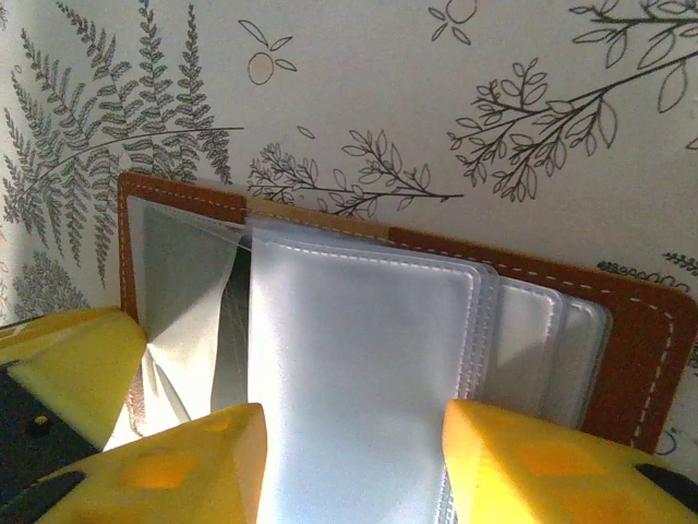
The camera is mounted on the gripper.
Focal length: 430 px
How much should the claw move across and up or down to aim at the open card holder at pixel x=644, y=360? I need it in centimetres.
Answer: Right 5.1 centimetres / up 2.4 centimetres
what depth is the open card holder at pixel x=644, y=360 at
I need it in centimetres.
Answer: Approximately 7.5 centimetres
